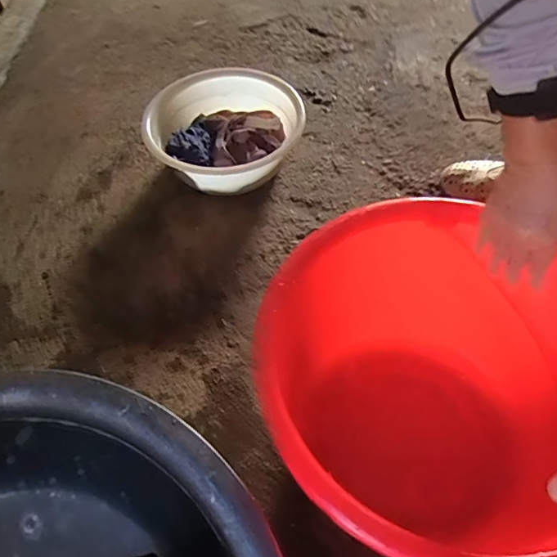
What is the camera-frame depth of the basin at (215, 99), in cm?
91.0
